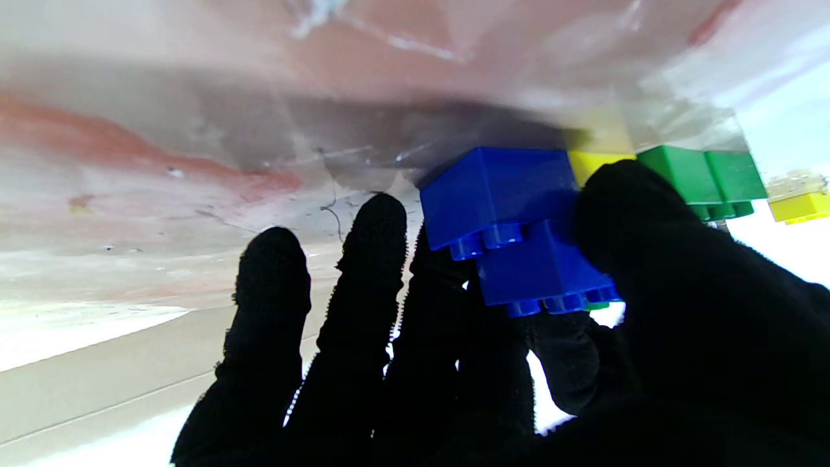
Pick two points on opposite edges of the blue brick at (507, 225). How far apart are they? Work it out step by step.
Real span ~ 4.3 cm
Opposite edges: (479, 147), (539, 311)
Span in pixels = sqrt((539 - 479)**2 + (311 - 147)**2) = 175 px
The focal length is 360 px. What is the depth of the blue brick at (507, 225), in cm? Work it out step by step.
Distance from the camera = focal length * real span / span in pixels = 360 * 4.3 / 175 = 8.8 cm
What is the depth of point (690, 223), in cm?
6.3
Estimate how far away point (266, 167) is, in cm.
7.8
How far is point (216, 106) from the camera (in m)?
0.055
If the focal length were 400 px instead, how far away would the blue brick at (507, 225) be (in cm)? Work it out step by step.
Distance from the camera = focal length * real span / span in pixels = 400 * 4.3 / 175 = 9.8 cm
